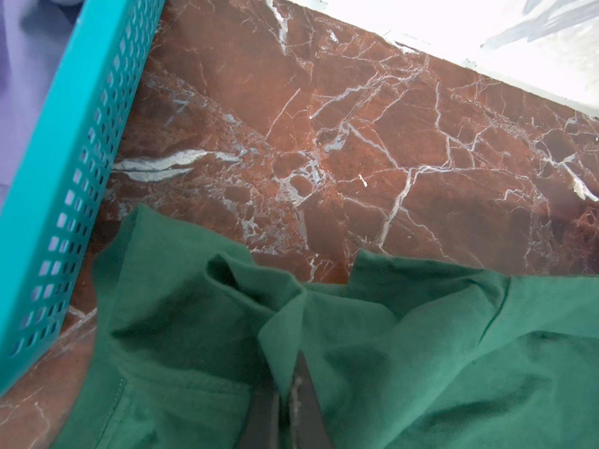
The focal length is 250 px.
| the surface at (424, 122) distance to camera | 27 cm. |
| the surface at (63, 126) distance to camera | 8 cm. |
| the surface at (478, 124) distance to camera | 29 cm. |
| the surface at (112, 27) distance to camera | 9 cm. |
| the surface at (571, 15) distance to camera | 28 cm. |
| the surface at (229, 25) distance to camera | 22 cm. |
